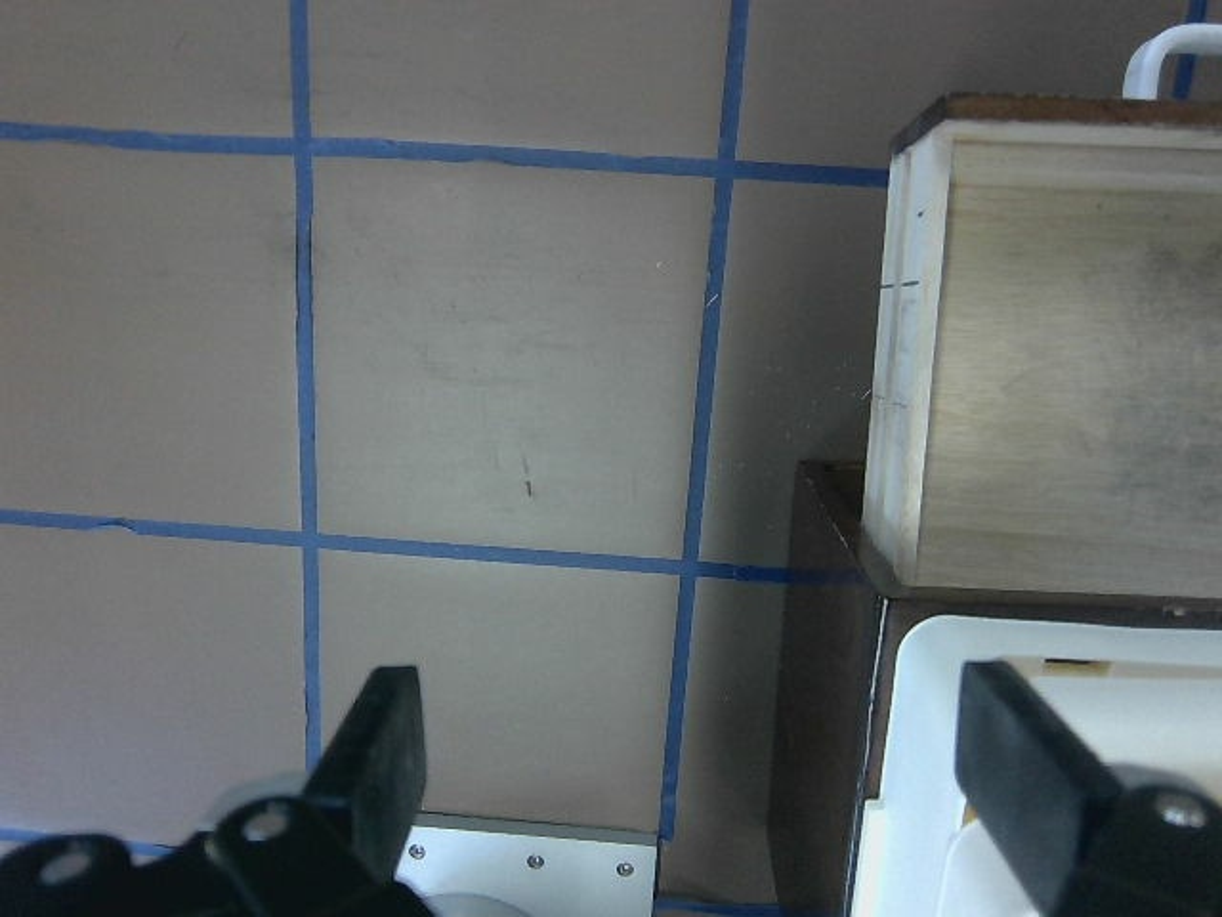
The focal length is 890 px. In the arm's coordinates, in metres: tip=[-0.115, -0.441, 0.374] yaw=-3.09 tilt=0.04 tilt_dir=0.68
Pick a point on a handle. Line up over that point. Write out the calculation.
Handle: at (1186, 39)
Where the gripper would land: (679, 376)
Error right in the picture ~ 0.192 m
Error up in the picture ~ 0.147 m
Picture right, in the arm's axes = (cos(yaw), sin(yaw)) = (cos(-3.09), sin(-3.09)) = (-0.999, -0.052)
Picture up, in the arm's axes = (-sin(yaw), cos(yaw)) = (0.052, -0.999)
Move = error right * picture right + error up * picture up = 0.192 * (-0.999, -0.052) + 0.147 * (0.052, -0.999) = (-0.184, -0.157) m
Goal = tip + move = (-0.115, -0.441) + (-0.184, -0.157) = (-0.299, -0.598) m
Distance to move = sqrt((-0.184)**2 + (-0.157)**2) = 0.242 m
Lined up already (within 0.02 m)? 0.242 >= 0.02, so no
